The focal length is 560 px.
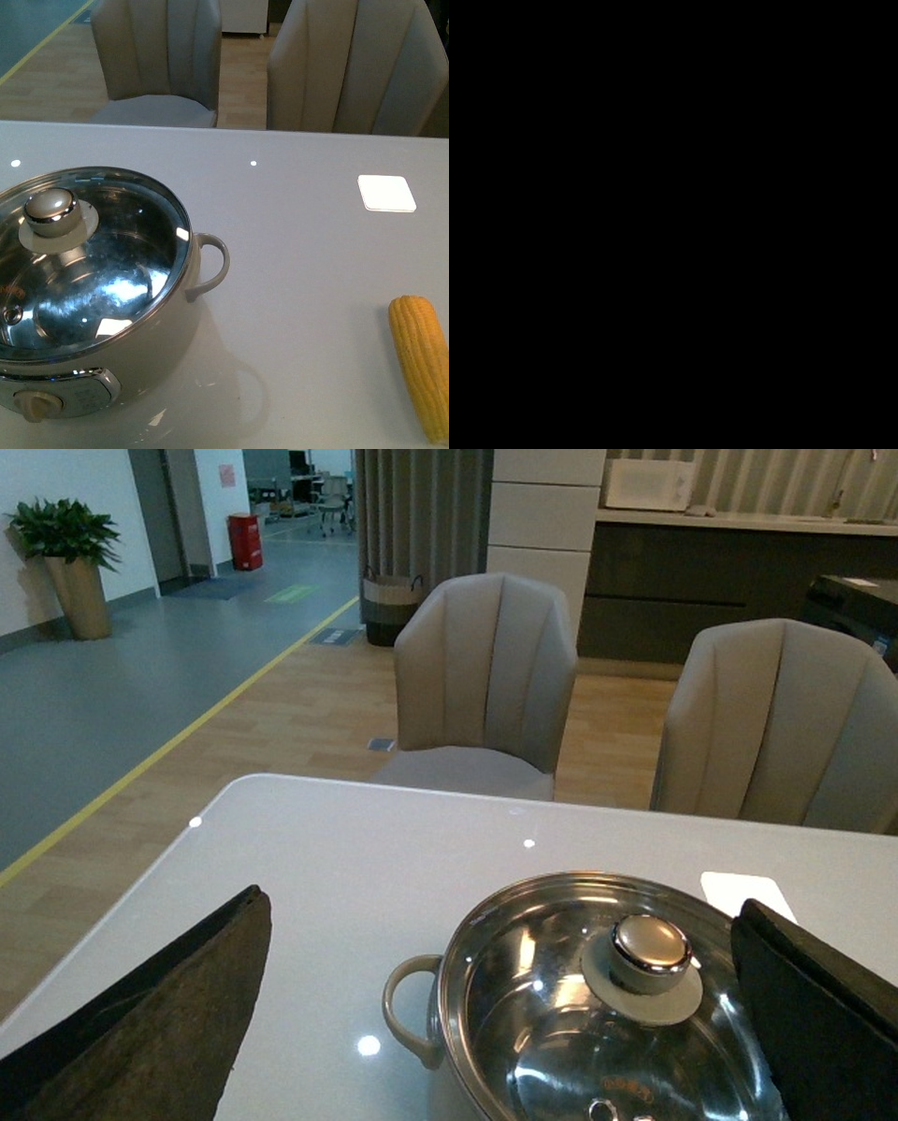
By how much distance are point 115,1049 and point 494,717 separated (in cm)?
154.1

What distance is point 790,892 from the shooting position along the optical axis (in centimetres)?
66.5

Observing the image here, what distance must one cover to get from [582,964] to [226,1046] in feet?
0.899

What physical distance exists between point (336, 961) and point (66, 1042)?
0.504 m

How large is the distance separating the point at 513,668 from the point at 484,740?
0.782 feet

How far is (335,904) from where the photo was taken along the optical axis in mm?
618

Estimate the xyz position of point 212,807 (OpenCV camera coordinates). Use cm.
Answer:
(-32.6, 1.9, 77.5)

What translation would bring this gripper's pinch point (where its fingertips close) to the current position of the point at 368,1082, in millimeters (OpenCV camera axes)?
(-71, 204, 332)

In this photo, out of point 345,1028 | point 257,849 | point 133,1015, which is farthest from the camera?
point 257,849

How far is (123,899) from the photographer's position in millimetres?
613

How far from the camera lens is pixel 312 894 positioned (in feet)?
2.071

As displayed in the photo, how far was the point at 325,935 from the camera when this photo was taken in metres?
0.576

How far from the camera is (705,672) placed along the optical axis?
1.099 meters

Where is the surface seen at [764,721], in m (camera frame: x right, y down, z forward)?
(0.657, -0.151, 1.152)

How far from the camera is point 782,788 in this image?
1.179m

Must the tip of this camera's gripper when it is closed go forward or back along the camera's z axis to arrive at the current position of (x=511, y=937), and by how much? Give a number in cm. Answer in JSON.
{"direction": "forward", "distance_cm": 30.7}

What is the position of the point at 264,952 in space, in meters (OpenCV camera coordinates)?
(-0.032, 0.028, 0.099)

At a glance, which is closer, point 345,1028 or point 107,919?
point 345,1028

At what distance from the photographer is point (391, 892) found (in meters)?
0.640

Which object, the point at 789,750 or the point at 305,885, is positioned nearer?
the point at 305,885

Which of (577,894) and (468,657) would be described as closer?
(577,894)

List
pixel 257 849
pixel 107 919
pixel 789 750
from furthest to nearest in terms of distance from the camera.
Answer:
pixel 789 750 → pixel 257 849 → pixel 107 919

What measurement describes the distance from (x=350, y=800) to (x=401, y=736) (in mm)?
785

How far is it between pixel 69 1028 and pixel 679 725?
115.4 centimetres

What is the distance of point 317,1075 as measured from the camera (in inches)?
17.15

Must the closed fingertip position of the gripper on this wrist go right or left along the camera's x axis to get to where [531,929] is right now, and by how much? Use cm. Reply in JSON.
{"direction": "right", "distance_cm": 5.3}

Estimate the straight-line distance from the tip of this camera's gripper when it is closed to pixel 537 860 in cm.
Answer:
60.8
